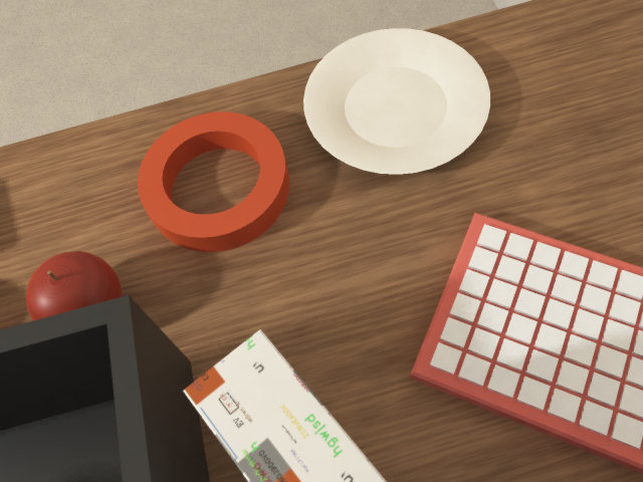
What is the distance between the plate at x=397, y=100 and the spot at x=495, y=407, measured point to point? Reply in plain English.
I'd say 25.9 cm.
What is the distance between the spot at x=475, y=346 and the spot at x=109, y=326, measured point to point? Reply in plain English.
I'd say 22.7 cm.
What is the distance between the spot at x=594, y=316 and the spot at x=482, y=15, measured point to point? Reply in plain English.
I'd say 29.5 cm.
